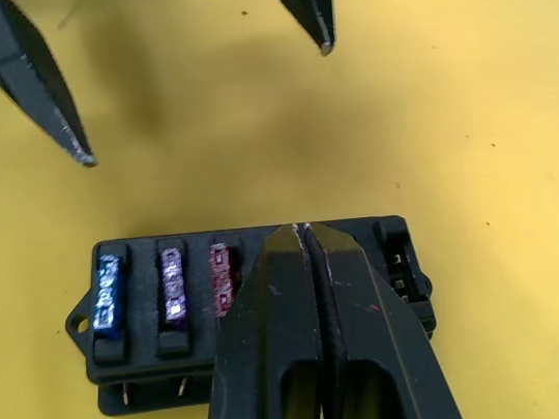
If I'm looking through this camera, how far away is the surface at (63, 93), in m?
Roughly 0.112 m from the viewpoint.
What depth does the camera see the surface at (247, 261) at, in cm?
The depth is 12.2 cm.
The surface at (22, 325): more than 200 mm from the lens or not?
no
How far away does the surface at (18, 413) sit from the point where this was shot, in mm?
115 mm.
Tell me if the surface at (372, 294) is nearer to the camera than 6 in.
yes
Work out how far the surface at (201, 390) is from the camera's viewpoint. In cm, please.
Close to 11.6 cm.
